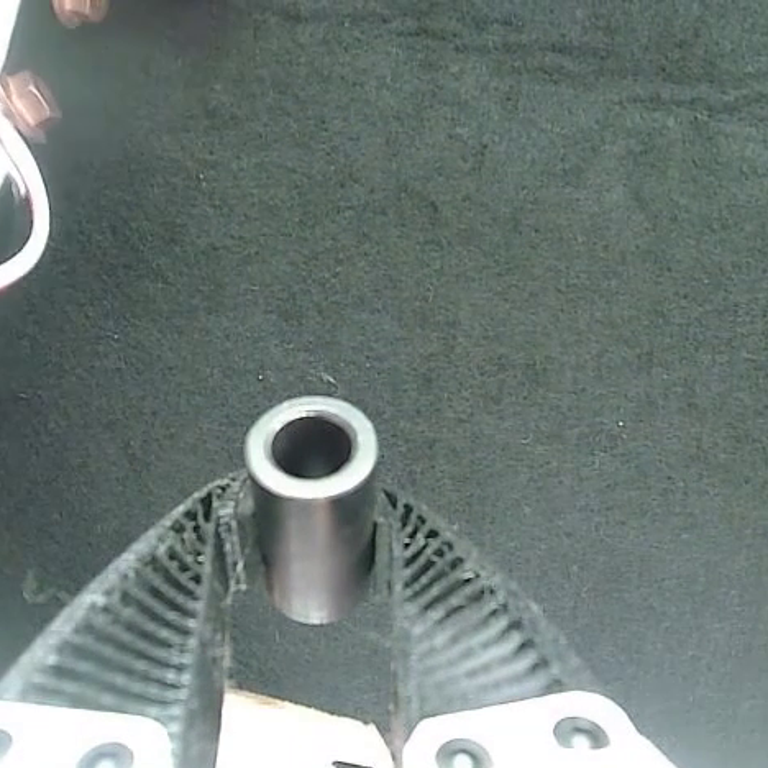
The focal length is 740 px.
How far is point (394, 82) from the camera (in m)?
0.224
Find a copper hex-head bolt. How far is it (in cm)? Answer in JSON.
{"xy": [27, 99], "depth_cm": 21.0}
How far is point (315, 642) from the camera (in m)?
0.228
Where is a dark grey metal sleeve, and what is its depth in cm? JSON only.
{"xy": [310, 452], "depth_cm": 12.0}
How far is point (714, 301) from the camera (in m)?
0.232
